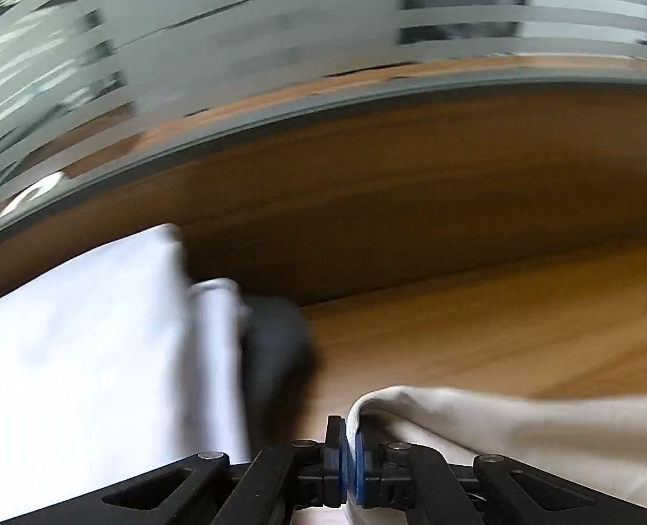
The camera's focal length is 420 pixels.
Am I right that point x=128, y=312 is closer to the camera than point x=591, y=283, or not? Yes.
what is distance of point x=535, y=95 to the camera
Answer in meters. 0.208 m.
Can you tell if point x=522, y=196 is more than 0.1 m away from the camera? Yes.
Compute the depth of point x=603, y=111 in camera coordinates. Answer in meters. 0.211 m.
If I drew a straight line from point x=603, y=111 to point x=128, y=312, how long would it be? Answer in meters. 0.291 m.
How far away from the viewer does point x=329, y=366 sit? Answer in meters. 0.254 m.
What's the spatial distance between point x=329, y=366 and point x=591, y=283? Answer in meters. 0.194 m.
